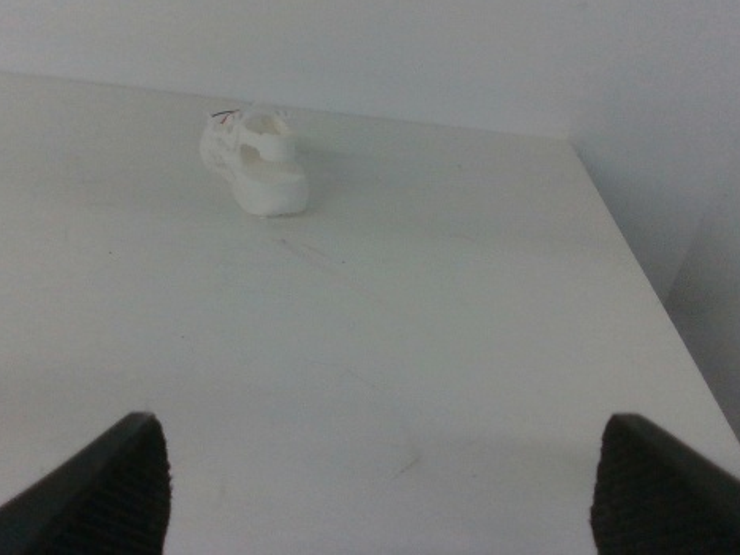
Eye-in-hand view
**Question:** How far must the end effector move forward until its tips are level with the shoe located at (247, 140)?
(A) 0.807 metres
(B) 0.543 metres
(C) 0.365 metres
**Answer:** C

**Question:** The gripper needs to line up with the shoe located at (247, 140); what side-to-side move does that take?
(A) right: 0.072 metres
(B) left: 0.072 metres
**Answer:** B

